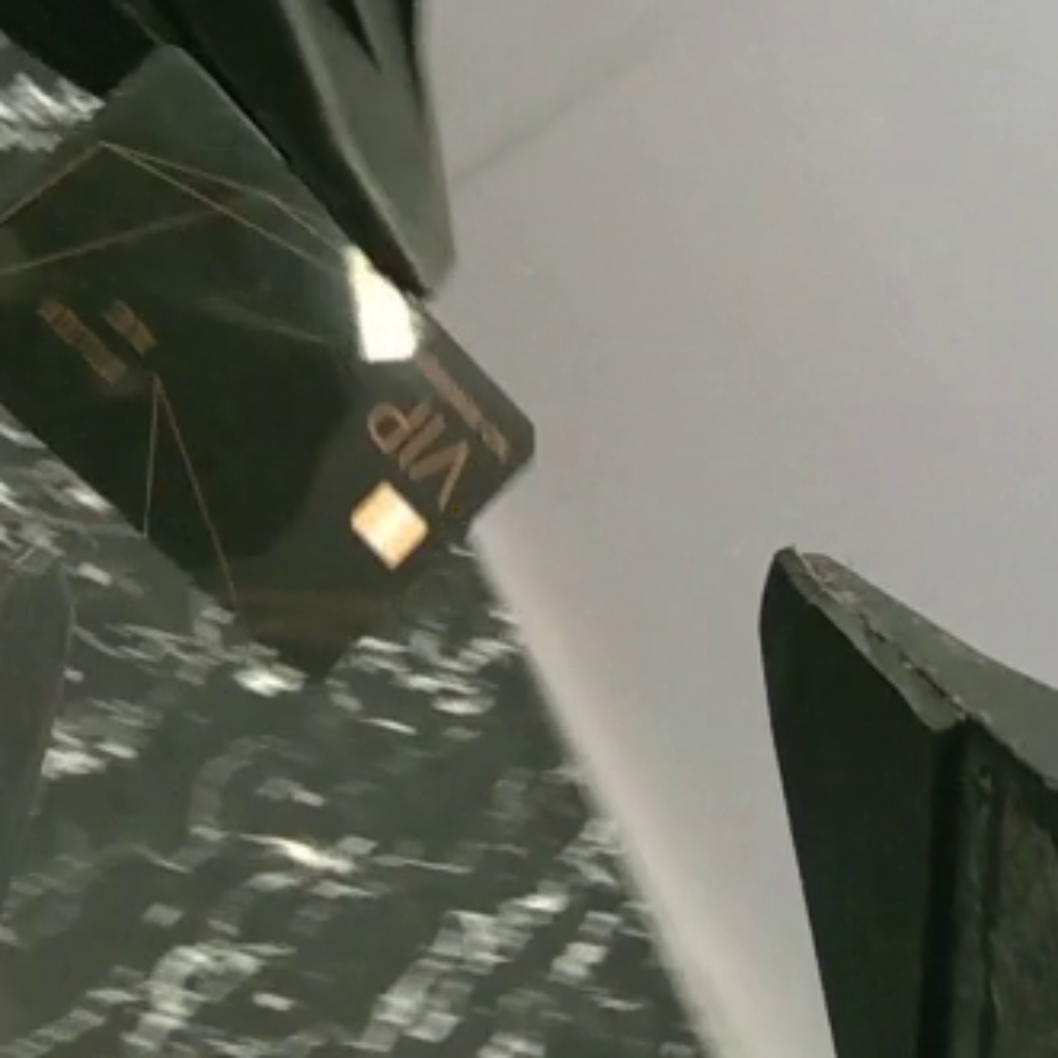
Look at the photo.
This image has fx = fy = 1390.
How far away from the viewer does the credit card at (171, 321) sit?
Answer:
19.9 cm or so.
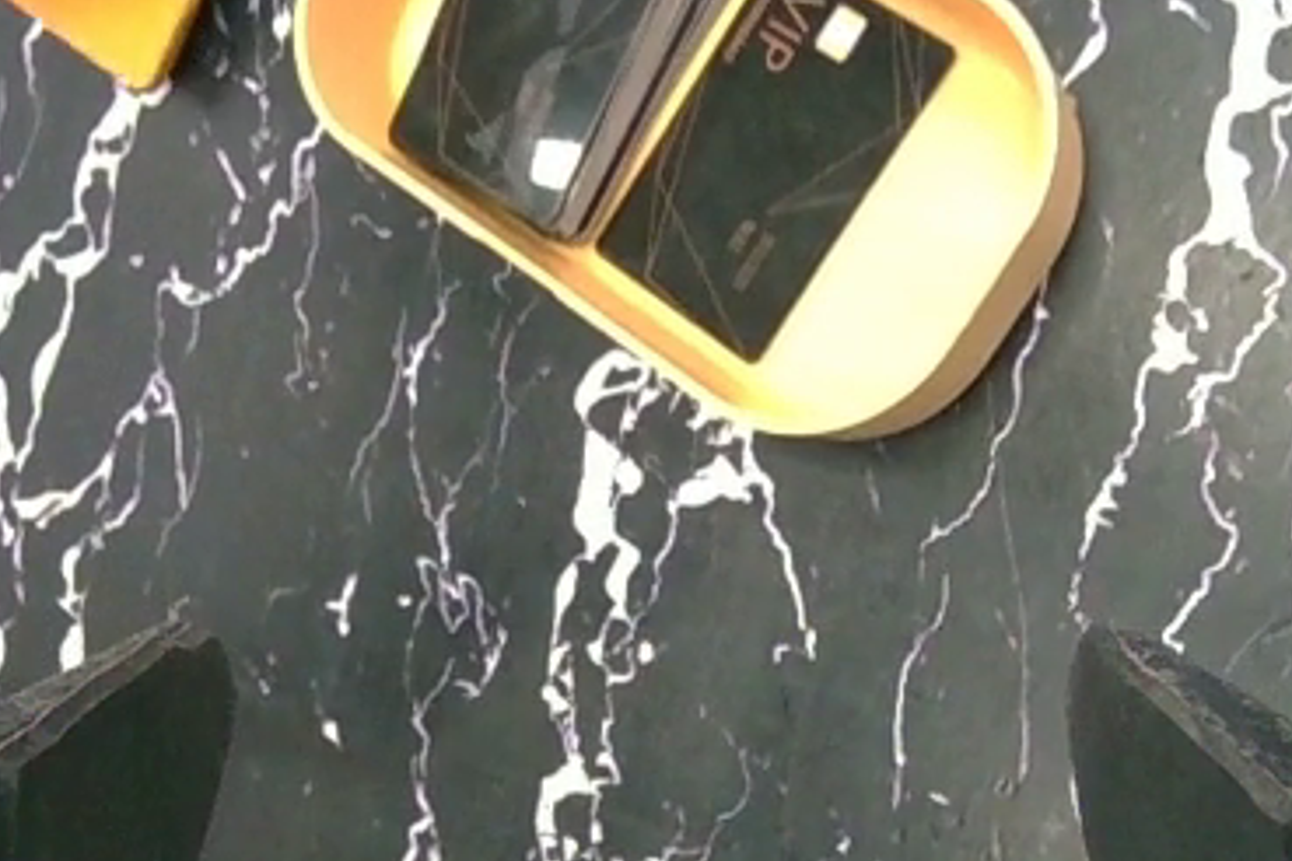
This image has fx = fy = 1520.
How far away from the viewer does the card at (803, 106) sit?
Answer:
35.3 cm or so.
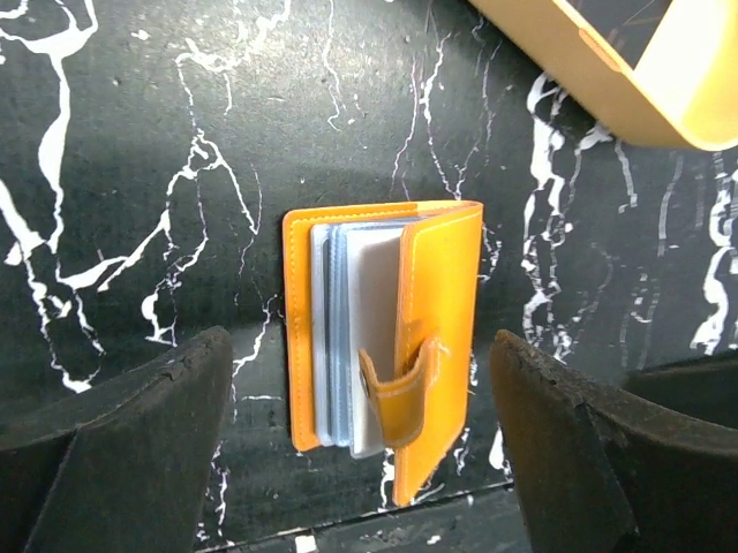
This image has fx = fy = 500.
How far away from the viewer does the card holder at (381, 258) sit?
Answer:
18.1 cm or so.
